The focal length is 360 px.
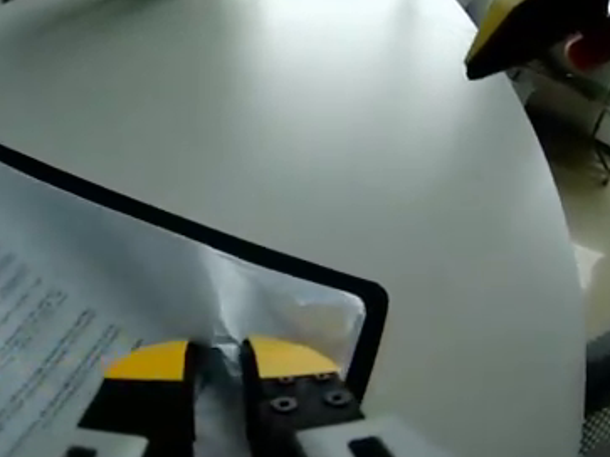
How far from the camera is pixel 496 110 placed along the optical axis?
0.295 m

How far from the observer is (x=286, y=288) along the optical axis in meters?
0.146

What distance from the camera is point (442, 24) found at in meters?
0.476

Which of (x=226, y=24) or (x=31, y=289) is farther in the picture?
(x=226, y=24)

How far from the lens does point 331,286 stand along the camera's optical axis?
157 mm

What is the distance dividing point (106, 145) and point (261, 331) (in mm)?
162

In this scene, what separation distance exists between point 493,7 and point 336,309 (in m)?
0.138

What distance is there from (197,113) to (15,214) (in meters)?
0.143

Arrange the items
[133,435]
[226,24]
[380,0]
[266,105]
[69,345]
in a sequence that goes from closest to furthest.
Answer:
[133,435] → [69,345] → [266,105] → [226,24] → [380,0]

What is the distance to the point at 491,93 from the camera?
320 millimetres

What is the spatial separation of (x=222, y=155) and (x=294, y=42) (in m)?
0.205

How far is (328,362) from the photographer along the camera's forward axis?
0.314 ft

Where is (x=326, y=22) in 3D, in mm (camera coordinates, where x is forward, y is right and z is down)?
(399, 40, -257)

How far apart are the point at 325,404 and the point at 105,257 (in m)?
0.116

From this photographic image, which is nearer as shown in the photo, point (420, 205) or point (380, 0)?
point (420, 205)

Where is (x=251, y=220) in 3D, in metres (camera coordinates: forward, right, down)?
(0.176, -0.027, -0.004)

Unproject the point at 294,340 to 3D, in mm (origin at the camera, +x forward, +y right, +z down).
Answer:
(133, -2, 43)

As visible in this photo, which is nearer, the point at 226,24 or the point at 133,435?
the point at 133,435

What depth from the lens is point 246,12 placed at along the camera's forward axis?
0.407 m

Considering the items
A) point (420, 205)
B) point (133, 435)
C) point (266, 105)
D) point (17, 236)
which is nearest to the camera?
point (133, 435)

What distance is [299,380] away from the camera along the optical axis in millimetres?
86

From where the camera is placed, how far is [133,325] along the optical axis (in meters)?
0.121

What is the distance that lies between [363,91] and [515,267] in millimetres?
184
